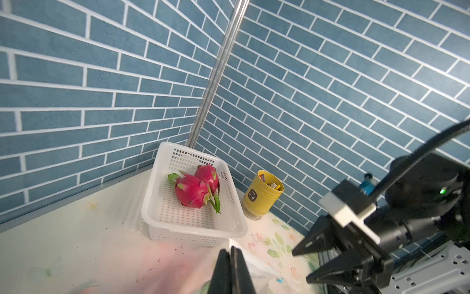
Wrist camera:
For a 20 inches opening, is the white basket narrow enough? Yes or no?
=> Yes.
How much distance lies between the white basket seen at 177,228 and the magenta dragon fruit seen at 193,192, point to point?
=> approx 5.7 inches
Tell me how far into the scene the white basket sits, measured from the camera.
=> Estimated at 13.6 inches.
